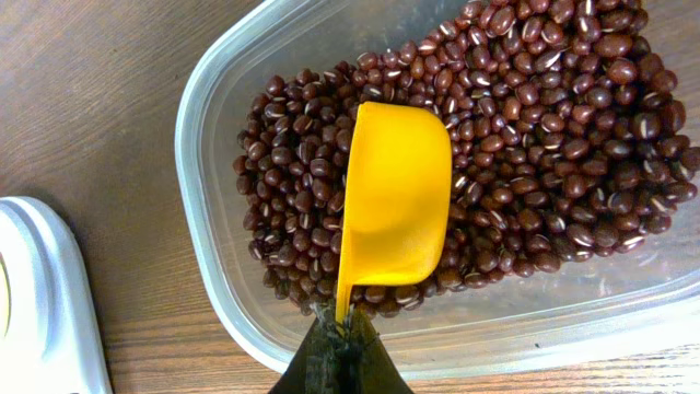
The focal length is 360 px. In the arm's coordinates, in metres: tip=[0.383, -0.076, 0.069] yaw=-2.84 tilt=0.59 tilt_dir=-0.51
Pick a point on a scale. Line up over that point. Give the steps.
Scale: at (51, 359)
Going straight down, the gripper lands at: (386, 293)
Gap right in the image ≈ -0.264 m
Gap up in the image ≈ -0.089 m
Image right, in the arm's axes = (cos(yaw), sin(yaw)) = (cos(-2.84), sin(-2.84)) = (-0.955, -0.297)
Image up, in the arm's axes = (-sin(yaw), cos(yaw)) = (0.297, -0.955)
Move = gap right × image right + gap up × image up = -0.264 × (-0.955, -0.297) + (-0.089) × (0.297, -0.955) = (0.226, 0.163) m
Goal = tip + move = (0.383, -0.076) + (0.226, 0.163) = (0.609, 0.087) m
Length of the move = √(0.226² + 0.163²) = 0.279 m
Already lined up (within 0.02 m)? 0.279 ≥ 0.02, so no
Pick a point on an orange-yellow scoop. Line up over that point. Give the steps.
Orange-yellow scoop: at (399, 167)
Going straight down, the gripper lands at: (386, 293)
Gap right in the image ≈ 0.010 m
Gap up in the image ≈ 0.043 m
Image right, in the arm's axes = (cos(yaw), sin(yaw)) = (cos(-2.84), sin(-2.84)) = (-0.955, -0.297)
Image up, in the arm's axes = (-sin(yaw), cos(yaw)) = (0.297, -0.955)
Move = gap right × image right + gap up × image up = 0.010 × (-0.955, -0.297) + 0.043 × (0.297, -0.955) = (0.003, -0.044) m
Goal = tip + move = (0.383, -0.076) + (0.003, -0.044) = (0.386, -0.120) m
Length of the move = √(0.003² + (-0.044)²) = 0.044 m
Already lined up (within 0.02 m)? 0.044 ≥ 0.02, so no
